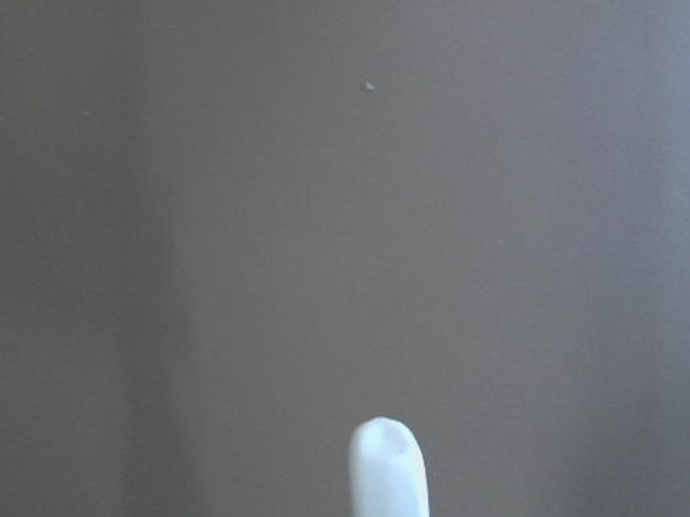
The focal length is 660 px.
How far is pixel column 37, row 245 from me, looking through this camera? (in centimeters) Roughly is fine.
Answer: 24 cm.
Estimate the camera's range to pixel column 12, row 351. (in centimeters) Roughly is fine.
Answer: 24 cm.
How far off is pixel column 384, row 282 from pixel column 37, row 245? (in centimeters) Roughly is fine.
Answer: 13 cm.
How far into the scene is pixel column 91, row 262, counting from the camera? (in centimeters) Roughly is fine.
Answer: 24 cm.
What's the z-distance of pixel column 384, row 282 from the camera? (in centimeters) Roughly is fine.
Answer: 27 cm.
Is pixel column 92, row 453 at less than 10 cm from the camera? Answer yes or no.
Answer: No.
